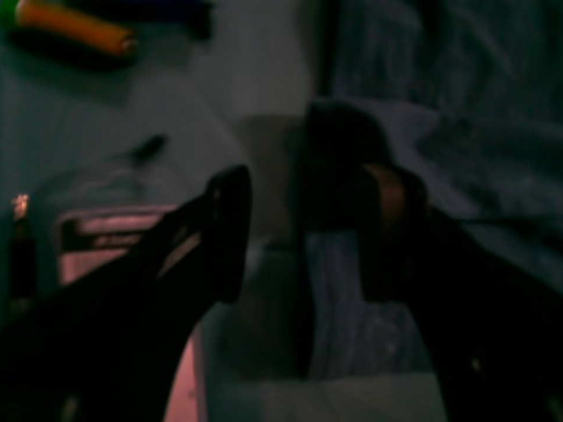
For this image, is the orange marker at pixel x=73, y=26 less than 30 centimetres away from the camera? Yes
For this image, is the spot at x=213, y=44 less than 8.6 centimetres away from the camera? No
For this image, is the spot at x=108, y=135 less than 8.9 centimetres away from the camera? No
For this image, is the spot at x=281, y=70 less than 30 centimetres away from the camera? Yes
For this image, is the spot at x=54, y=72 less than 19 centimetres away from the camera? Yes
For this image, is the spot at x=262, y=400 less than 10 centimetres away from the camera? No
